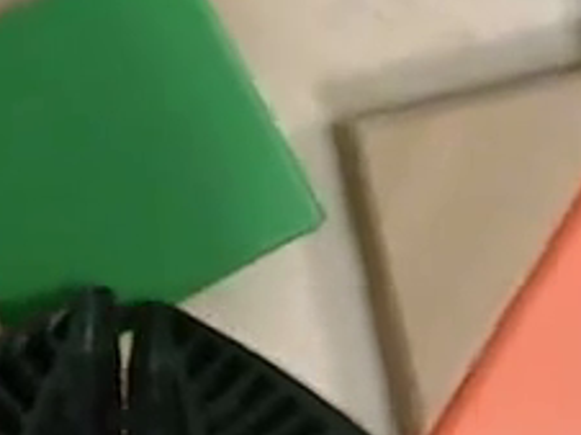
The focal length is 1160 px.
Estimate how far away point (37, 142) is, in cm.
12.6
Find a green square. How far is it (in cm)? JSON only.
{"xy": [91, 137], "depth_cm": 12.5}
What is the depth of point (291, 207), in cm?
12.6
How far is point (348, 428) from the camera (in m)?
0.102
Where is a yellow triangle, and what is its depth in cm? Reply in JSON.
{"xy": [469, 181], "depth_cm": 12.4}
